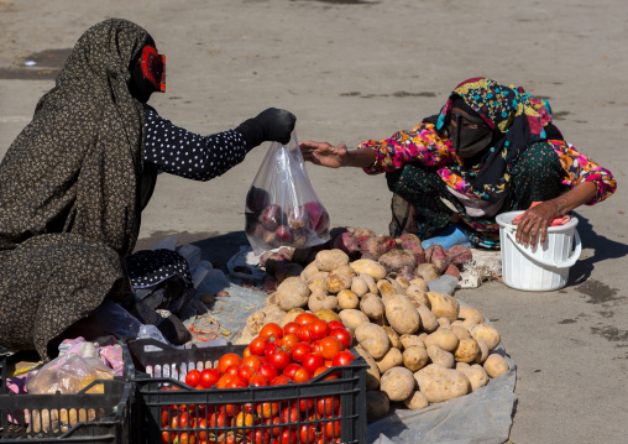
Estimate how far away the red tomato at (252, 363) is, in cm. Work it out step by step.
Edge pixels: (241, 363), (261, 363)
True size ≈ 7.0 cm
Size in pixels = 261 − 241 = 20 px
Focal length ≈ 840 px
Distance = focal length × true size ÷ size in pixels = 840 × 7.0 ÷ 20 = 294.0 cm
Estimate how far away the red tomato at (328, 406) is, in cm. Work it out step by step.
Edge pixels: (315, 406), (340, 406)
True size ≈ 7.9 cm
Size in pixels = 340 − 315 = 25 px
Distance = focal length × true size ÷ size in pixels = 840 × 7.9 ÷ 25 = 265.4 cm
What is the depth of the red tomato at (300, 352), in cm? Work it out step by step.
Edge pixels: (307, 343), (292, 360)
True size ≈ 7.6 cm
Size in pixels = √((307 − 292)² + (360 − 343)²) = 23 px
Distance = focal length × true size ÷ size in pixels = 840 × 7.6 ÷ 23 = 277.6 cm
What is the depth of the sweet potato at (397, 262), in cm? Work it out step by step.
Edge pixels: (378, 261), (415, 257)
True size ≈ 20.0 cm
Size in pixels = √((415 − 378)² + (261 − 257)²) = 37 px
Distance = focal length × true size ÷ size in pixels = 840 × 20.0 ÷ 37 = 454.1 cm
